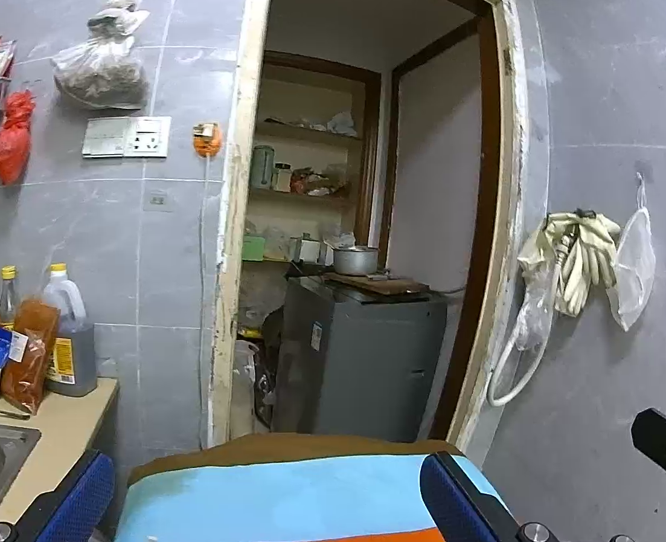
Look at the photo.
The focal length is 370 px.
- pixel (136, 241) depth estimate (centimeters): 65.1
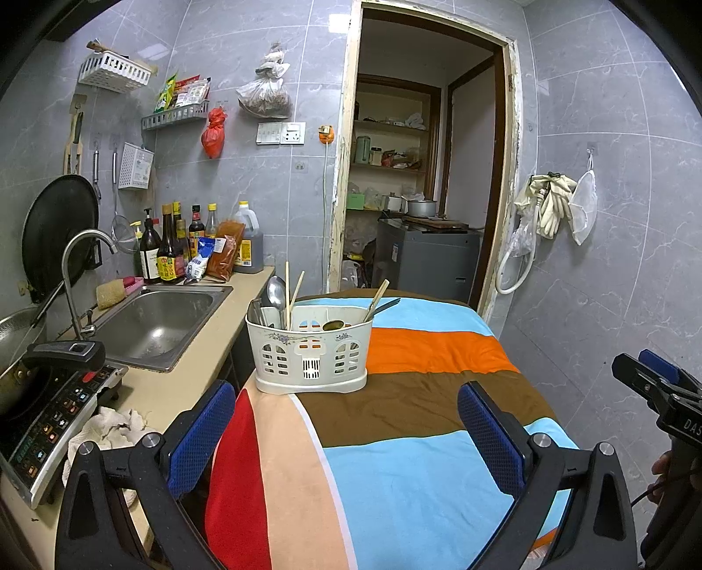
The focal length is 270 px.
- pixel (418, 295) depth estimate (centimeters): 78.5
